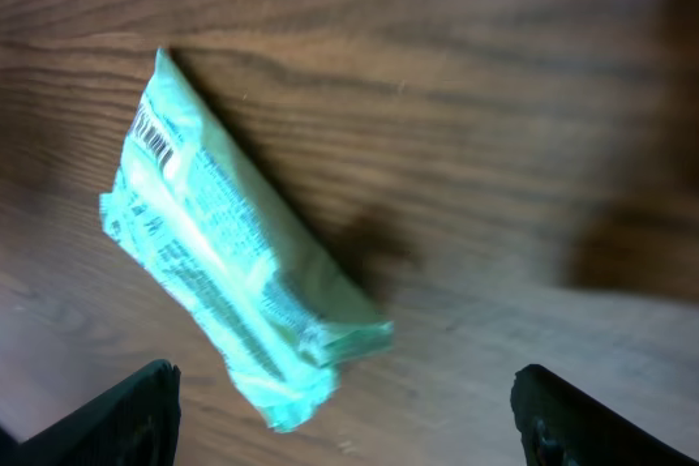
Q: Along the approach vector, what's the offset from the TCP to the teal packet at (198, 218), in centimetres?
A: Estimated 5.3 cm.
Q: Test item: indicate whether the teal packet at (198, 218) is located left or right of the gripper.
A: My answer: left.
